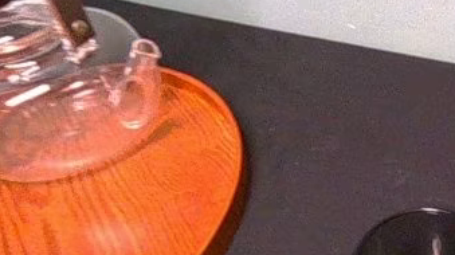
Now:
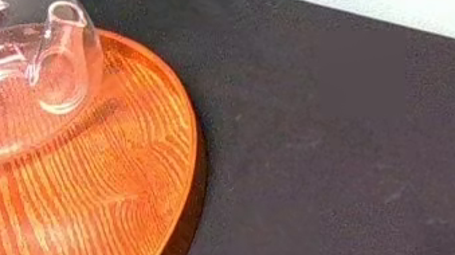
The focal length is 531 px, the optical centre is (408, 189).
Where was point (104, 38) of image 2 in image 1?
[162, 73]
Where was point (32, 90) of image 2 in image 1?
[112, 111]
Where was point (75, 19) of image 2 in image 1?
[151, 52]
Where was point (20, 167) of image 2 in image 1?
[100, 172]
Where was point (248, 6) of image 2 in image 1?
[275, 44]
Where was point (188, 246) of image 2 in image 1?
[237, 225]
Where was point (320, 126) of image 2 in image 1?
[338, 134]
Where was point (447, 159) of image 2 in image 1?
[443, 153]
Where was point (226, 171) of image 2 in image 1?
[263, 170]
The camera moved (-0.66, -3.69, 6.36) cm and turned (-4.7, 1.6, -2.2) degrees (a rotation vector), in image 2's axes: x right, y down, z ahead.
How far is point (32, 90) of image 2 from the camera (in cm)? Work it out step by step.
Same point in image 1: (112, 111)
Lens distortion: too large to triangulate
Estimated depth ~ 27.1 cm
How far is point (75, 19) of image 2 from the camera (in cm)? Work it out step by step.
Same point in image 1: (151, 52)
Lens distortion: small
With the camera's turn undone = (151, 52) rotated by (4.7, -1.6, 2.2) degrees = (132, -8)
Shift in x = 132 - 75 = 57 px
Pixels from centre = 132 - 408 = -276 px
Depth = (focal length * move right - pixels from centre * move ahead) / shift = (531 * (-0.66) - (-276) * 6.36) / 57 = (-350.46 - (-1755.36)) / 57 = 1404.9 / 57 = 24.6 cm
